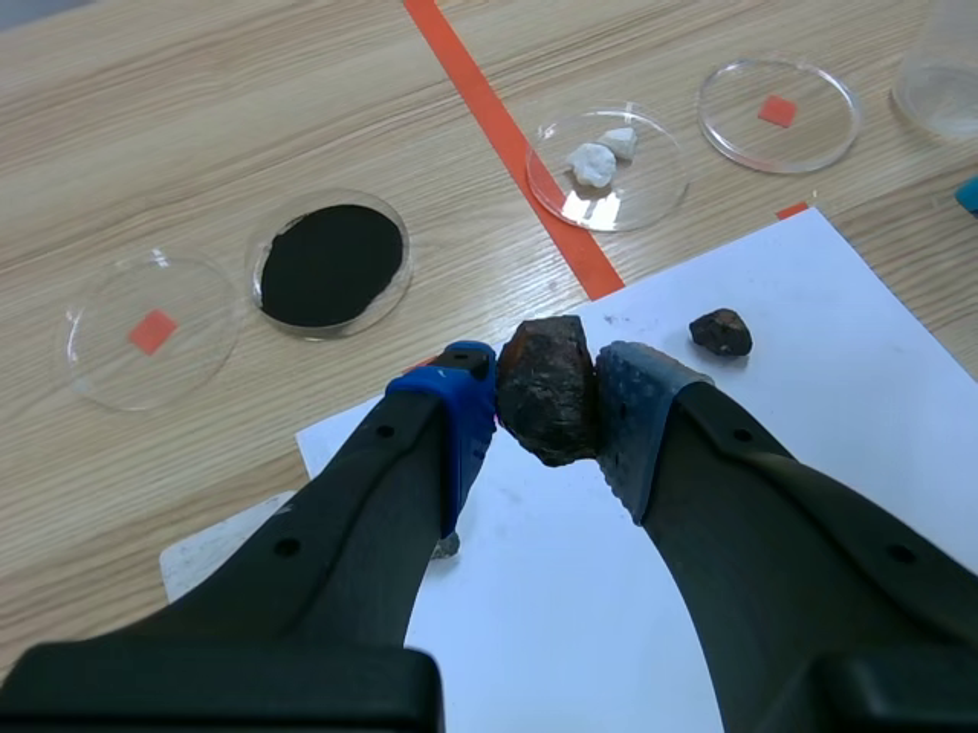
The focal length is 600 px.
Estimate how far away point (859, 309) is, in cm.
29.8
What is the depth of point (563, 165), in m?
0.345
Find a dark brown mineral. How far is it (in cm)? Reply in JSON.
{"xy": [549, 368], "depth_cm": 13.3}
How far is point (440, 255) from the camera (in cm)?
32.3
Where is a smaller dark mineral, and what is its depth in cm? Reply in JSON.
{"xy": [718, 330], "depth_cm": 27.5}
